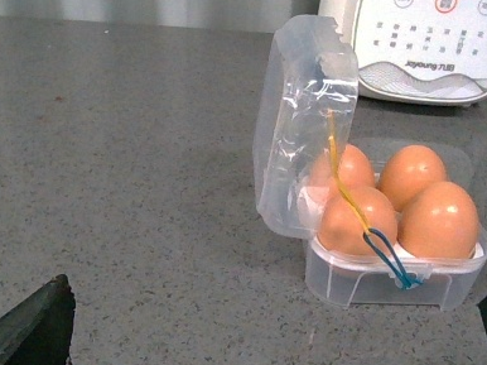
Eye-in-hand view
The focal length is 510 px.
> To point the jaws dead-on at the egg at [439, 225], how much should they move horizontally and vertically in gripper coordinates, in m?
0.099 meters to the right / 0.077 meters down.
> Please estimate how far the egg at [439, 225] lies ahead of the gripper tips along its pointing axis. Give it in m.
0.138 meters.
